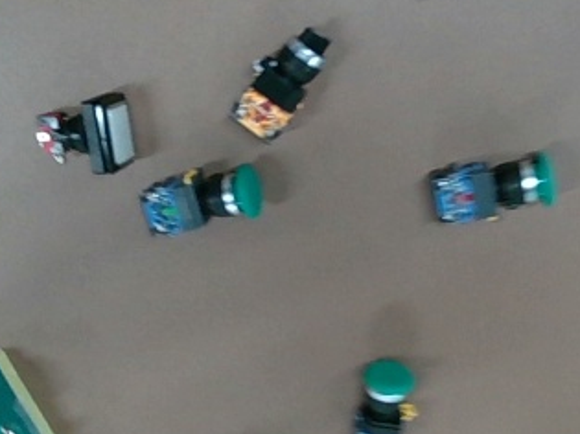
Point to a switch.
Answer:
<6, 422>
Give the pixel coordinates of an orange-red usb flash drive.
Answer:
This photo doesn't show any orange-red usb flash drive.
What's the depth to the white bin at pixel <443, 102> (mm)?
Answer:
I don't see the white bin anywhere in the frame.
